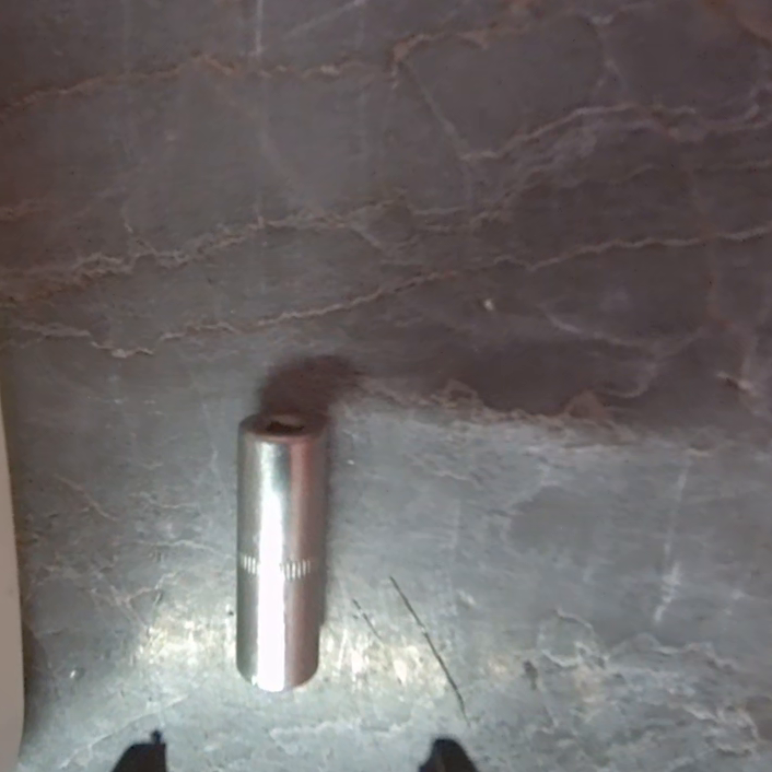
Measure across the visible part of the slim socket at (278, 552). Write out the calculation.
True span ≈ 1.8 cm
Opposite edges: (236, 552), (327, 552)
Span in pixels = 327 - 236 = 91 px
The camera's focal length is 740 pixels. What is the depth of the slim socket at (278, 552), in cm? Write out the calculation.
Depth = focal length × true span / span in pixels = 740 × 1.8 / 91 = 14.6 cm
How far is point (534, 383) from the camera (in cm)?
13.9
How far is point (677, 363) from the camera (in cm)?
13.5
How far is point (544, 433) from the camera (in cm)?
14.1
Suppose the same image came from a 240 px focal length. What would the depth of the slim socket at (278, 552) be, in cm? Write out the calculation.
Depth = focal length × true span / span in pixels = 240 × 1.8 / 91 = 4.7 cm
